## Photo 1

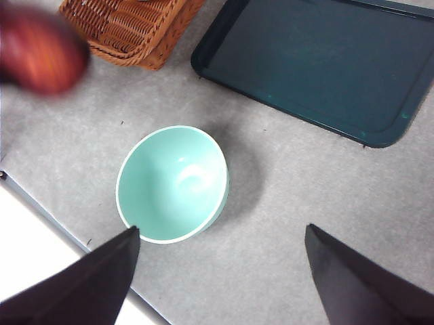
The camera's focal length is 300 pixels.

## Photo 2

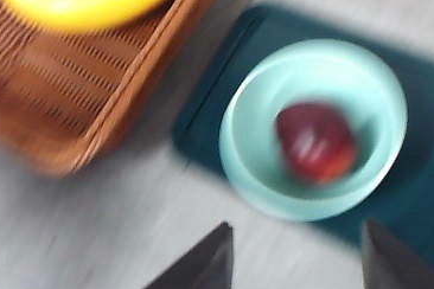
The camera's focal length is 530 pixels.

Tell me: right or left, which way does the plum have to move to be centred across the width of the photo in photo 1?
right
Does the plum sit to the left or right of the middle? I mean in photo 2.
right
